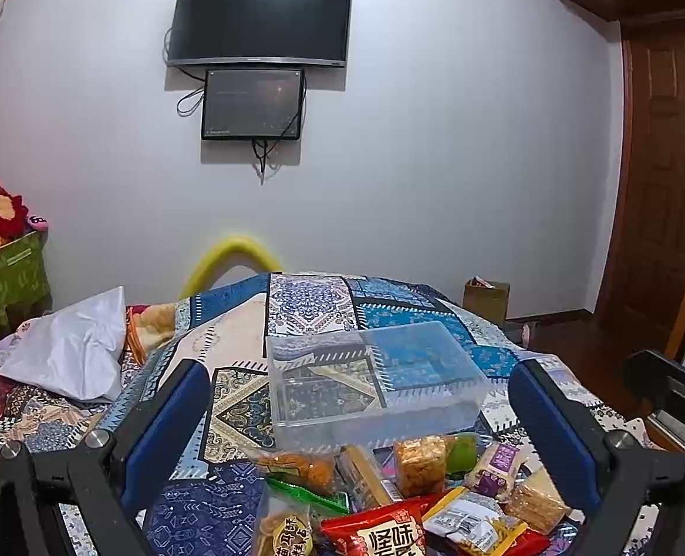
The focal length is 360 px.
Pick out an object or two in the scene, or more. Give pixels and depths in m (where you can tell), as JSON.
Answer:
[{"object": "white pillow", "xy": [73, 350], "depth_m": 0.709}, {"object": "TV", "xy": [260, 19], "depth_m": 1.127}, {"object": "green-edged clear packet", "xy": [287, 543]}, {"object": "empty clear plastic box", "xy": [378, 385]}]

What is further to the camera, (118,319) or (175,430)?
(118,319)

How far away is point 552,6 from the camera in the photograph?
1331mm

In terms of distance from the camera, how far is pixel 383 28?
1288 millimetres

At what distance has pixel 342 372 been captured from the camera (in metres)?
0.531

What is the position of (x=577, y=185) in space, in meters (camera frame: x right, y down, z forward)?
(1.358, -0.522, 1.718)

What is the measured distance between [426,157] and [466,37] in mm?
646

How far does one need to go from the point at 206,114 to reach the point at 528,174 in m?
1.552

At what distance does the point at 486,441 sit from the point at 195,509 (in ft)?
1.133

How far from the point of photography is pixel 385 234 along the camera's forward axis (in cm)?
161.1

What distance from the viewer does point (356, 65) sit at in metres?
1.333

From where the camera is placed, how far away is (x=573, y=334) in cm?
188.4

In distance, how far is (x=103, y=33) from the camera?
1.054 meters

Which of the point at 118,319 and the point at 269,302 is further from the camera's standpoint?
the point at 118,319

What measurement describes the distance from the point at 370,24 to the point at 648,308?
2087mm

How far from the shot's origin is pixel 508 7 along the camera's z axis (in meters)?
1.312

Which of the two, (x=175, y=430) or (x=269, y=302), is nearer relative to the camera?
(x=175, y=430)

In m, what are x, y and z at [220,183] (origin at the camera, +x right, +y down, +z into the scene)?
(-0.510, -0.384, 1.403)
